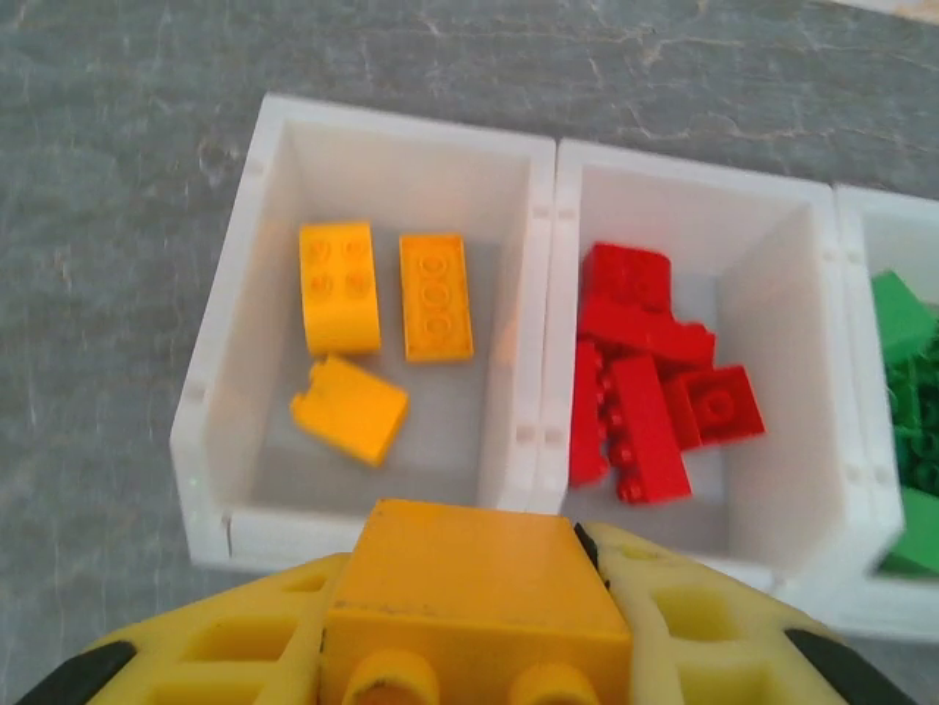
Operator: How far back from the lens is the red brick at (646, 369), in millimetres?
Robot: Approximately 256 mm
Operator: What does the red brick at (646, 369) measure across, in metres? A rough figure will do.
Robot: Approximately 0.03 m
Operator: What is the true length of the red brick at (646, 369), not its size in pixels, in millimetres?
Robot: Approximately 63 mm
